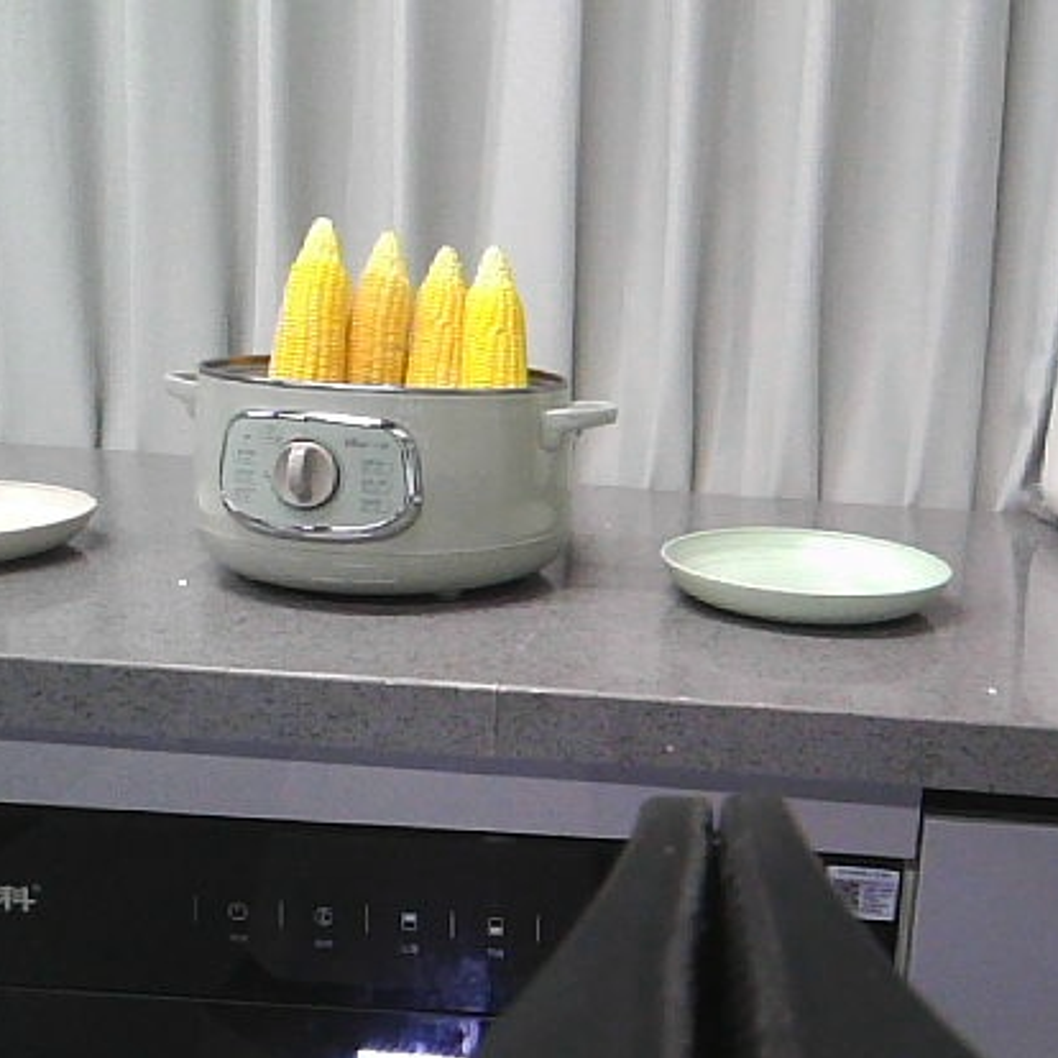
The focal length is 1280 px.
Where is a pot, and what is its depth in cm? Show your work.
Position in the image: (330, 486)
Endpoints: (195, 468), (568, 488)
Size in pixels = √((568 − 195)² + (488 − 468)²) = 374 px
Physical size ≈ 22.7 cm
Distance = focal length × physical size ÷ size in pixels = 1280 × 22.7 ÷ 374 = 77.7 cm
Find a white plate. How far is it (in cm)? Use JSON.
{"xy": [785, 555], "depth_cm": 93.2}
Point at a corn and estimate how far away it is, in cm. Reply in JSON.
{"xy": [307, 346], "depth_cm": 86.6}
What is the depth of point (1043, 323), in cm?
123.1
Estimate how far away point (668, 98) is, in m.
1.21
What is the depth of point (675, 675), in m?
0.70
